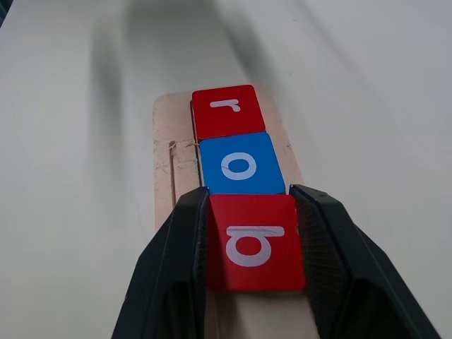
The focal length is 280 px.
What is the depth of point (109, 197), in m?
0.120
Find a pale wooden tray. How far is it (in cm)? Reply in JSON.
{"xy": [237, 316], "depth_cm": 9.2}
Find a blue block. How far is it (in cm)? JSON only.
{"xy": [241, 165], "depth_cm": 11.5}
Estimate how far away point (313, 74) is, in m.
0.157
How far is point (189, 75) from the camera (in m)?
0.159
